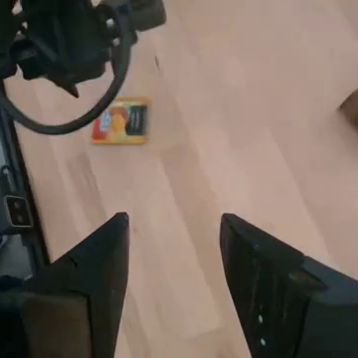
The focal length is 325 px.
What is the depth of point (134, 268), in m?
0.408
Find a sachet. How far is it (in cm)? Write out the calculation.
Pixel: (120, 122)
Edges: (120, 98), (120, 144)
Size in pixels = 144 - 98 = 46 px
Actual size ≈ 6.6 cm
Distance from the camera = focal length · actual size / size in pixels = 325 · 6.6 / 46 = 46.6 cm
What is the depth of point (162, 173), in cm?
42.3
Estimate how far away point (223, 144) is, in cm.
41.2
